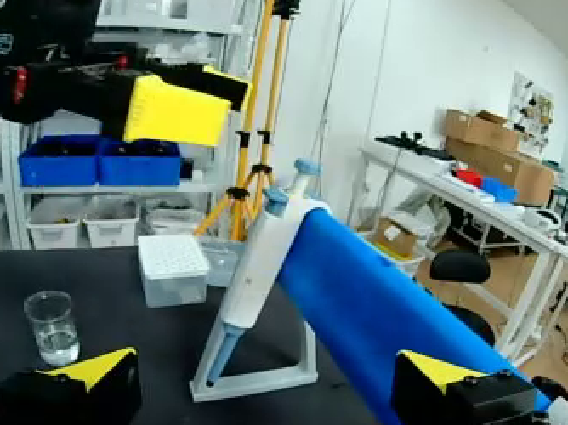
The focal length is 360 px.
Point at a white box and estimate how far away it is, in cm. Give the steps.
Position in the image: (172, 260)
Endpoints: (141, 272), (207, 268)
Apparent size = √((207 − 141)² + (272 − 268)²) = 66 px
Actual size ≈ 10.6 cm
Distance = focal length × actual size / apparent size = 360 × 10.6 / 66 = 57.8 cm
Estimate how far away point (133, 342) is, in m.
0.467
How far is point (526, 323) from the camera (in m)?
1.383
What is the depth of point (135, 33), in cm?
172.4
